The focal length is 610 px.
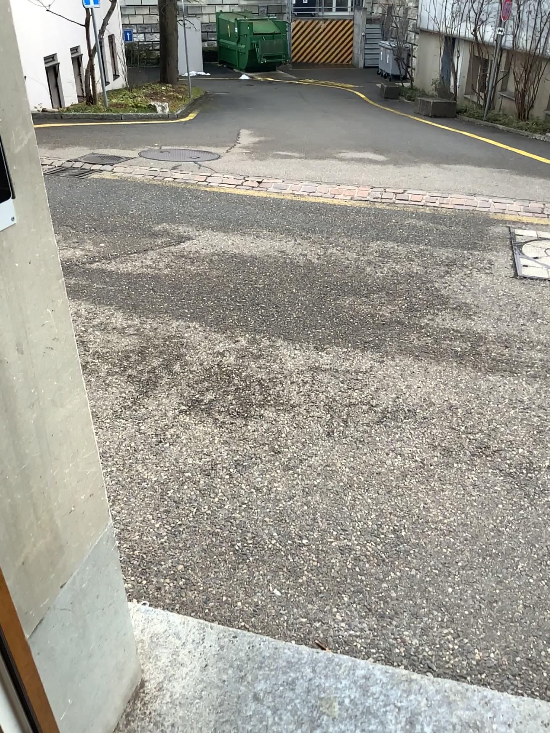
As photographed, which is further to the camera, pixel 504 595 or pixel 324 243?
pixel 324 243

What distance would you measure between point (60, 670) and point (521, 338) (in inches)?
118

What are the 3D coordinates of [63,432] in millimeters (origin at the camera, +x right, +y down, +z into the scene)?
(-353, 124, 1019)

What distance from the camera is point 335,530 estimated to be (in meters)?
2.12

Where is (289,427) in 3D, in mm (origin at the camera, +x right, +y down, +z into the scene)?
(67, 296, 2641)

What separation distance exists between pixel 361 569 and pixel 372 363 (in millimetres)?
1356

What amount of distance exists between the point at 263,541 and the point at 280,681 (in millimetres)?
595

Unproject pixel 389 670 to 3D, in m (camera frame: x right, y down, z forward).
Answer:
(0.30, 0.79, 1.55)

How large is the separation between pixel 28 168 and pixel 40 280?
17cm

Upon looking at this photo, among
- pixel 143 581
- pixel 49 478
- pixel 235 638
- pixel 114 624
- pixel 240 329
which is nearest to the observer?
pixel 49 478

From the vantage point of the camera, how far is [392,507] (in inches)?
87.8

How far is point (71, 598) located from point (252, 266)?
3308 millimetres

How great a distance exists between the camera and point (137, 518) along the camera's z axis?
2119mm

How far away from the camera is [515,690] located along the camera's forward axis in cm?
161

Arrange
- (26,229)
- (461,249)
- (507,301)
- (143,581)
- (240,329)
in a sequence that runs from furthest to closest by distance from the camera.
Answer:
(461,249) → (507,301) → (240,329) → (143,581) → (26,229)

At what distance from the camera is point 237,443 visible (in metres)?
2.53

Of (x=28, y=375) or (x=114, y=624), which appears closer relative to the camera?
(x=28, y=375)

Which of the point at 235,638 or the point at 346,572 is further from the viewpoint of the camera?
the point at 346,572

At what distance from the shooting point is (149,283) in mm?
3912

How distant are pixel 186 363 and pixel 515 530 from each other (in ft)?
5.53

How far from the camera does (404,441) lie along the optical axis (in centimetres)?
258

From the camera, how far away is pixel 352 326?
3.49 m

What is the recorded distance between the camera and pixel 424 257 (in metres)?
4.50
